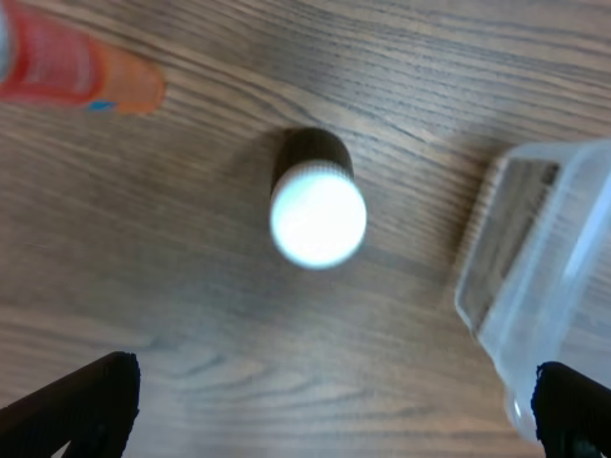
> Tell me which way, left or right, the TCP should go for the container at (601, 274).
right
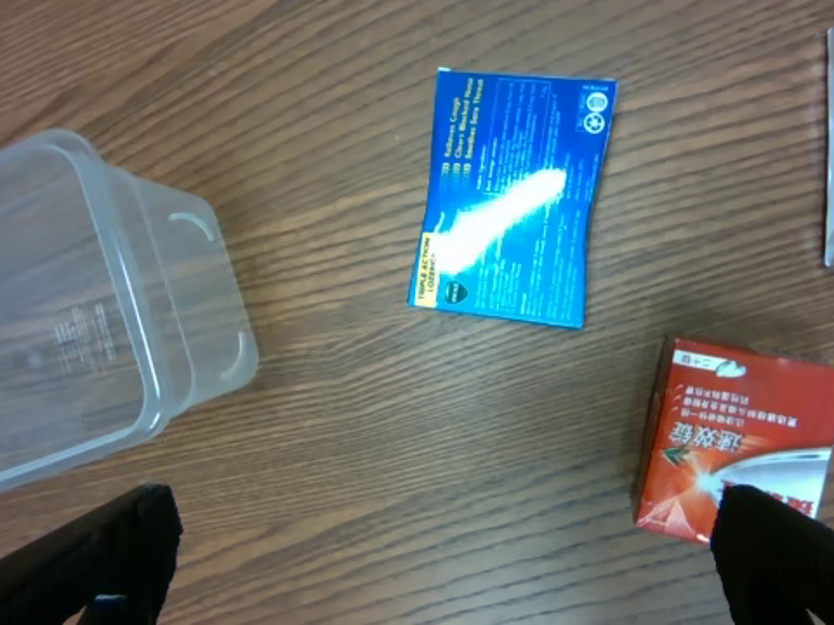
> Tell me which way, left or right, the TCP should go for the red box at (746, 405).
right
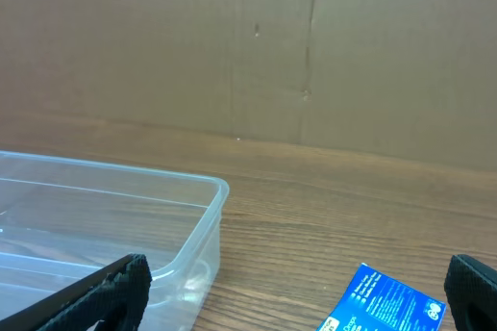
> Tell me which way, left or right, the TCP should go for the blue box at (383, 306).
right
